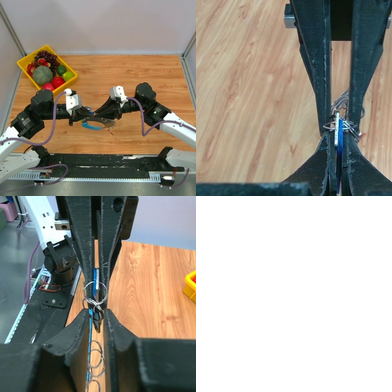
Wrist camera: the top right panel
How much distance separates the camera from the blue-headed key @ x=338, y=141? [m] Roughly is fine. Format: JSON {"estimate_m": 0.12}
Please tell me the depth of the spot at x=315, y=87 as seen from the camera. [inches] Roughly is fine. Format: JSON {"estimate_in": 6}
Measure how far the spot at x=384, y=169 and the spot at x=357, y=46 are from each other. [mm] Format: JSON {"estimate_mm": 338}
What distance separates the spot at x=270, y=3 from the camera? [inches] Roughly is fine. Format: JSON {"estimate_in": 27}
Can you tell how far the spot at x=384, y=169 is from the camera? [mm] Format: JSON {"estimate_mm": 407}
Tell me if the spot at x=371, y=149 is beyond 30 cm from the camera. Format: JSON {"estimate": true}
